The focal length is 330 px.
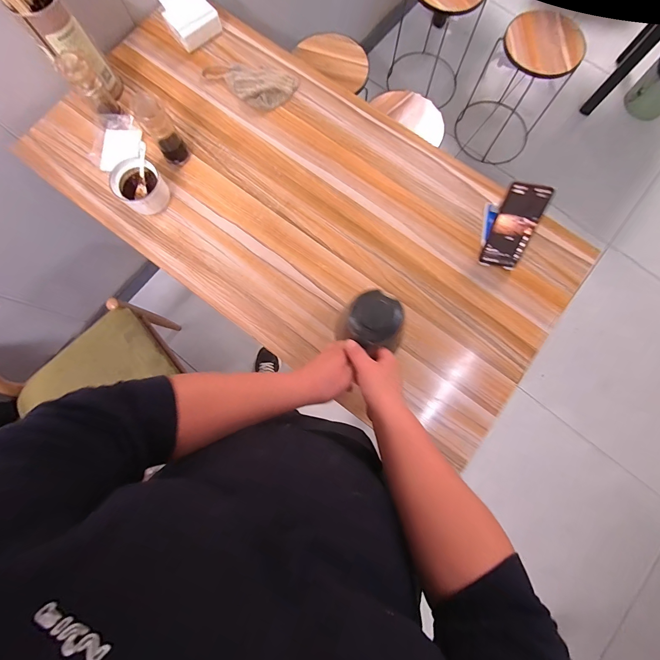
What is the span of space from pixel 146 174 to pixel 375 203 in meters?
0.482

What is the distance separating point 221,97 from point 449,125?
124.9 cm

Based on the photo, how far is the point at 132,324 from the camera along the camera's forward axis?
959 mm

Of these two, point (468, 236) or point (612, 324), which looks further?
point (612, 324)

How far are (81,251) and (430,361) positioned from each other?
1283 millimetres

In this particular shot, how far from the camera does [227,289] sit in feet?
2.265

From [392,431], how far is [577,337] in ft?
4.823

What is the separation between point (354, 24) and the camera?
148.0cm

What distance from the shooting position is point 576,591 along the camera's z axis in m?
1.240

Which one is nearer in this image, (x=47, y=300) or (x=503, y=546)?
(x=503, y=546)

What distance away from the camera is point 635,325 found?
1317 millimetres

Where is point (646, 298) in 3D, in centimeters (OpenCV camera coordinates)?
(127.5, -12.8, 132.4)

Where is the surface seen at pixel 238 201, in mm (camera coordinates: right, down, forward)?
(-199, -280, 726)

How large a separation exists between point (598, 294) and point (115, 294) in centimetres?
209.1

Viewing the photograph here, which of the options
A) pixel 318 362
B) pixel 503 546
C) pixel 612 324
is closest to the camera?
pixel 503 546

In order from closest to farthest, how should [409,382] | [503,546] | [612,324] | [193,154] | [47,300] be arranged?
[503,546] < [409,382] < [193,154] < [47,300] < [612,324]

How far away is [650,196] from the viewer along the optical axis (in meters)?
1.473

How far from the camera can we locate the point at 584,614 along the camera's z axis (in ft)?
4.015

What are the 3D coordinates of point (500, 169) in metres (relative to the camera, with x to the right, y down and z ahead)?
(0.803, -0.756, 1.551)

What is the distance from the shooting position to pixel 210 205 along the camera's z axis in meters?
0.716

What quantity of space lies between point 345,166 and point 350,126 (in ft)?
0.360

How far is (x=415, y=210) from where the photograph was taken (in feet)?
2.384

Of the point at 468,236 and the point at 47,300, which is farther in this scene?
the point at 47,300
